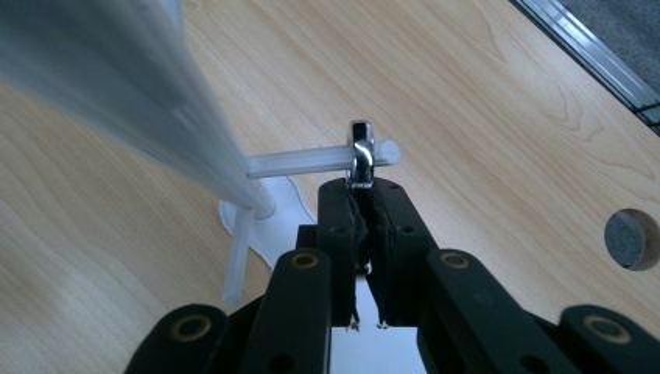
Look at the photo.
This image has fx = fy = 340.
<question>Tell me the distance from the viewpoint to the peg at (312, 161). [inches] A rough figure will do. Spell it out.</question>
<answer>four inches</answer>
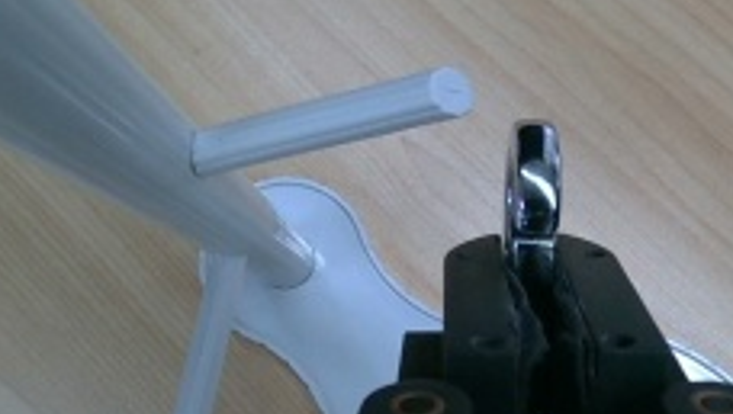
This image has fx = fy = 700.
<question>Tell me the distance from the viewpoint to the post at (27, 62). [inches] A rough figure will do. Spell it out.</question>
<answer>three inches</answer>
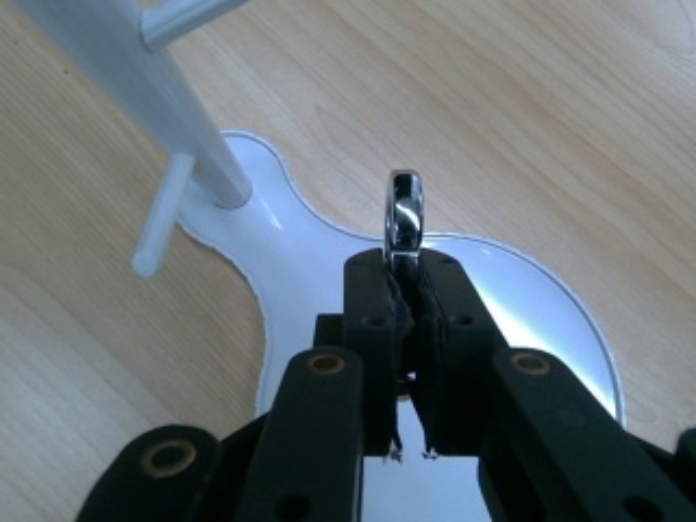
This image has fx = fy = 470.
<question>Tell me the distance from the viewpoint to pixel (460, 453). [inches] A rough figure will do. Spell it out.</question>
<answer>three inches</answer>
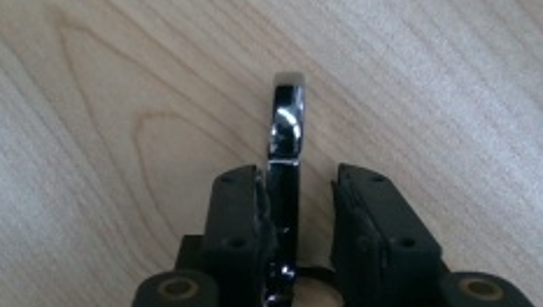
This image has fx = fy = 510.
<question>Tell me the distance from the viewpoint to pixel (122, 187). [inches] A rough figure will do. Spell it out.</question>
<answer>four inches</answer>
